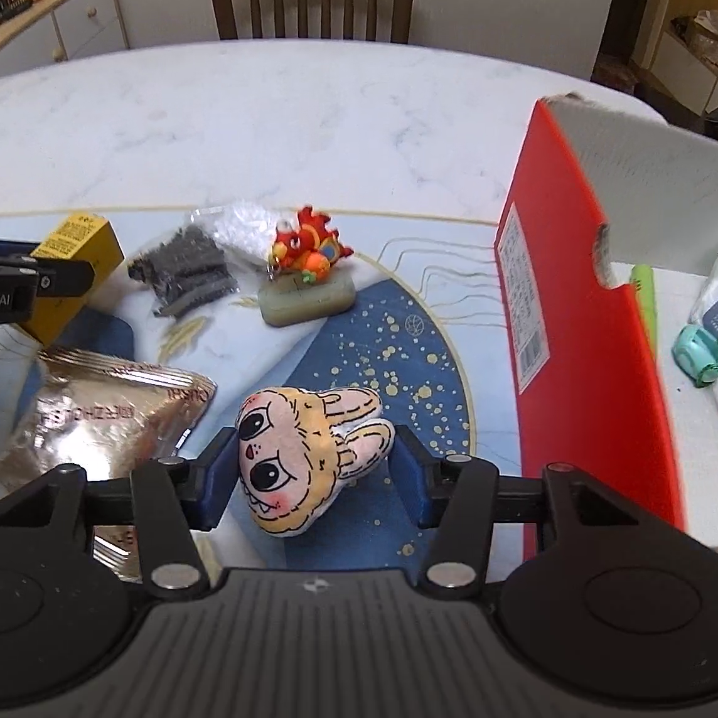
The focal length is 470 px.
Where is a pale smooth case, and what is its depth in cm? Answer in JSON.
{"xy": [307, 297], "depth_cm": 24.4}
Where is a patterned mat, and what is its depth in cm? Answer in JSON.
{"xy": [382, 347], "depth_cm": 24.3}
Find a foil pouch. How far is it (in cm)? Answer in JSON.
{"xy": [100, 428], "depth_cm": 18.8}
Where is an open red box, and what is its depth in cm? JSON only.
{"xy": [570, 284], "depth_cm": 16.6}
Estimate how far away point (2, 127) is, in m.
0.416
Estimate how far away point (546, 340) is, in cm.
18.9
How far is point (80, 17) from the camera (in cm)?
79.6
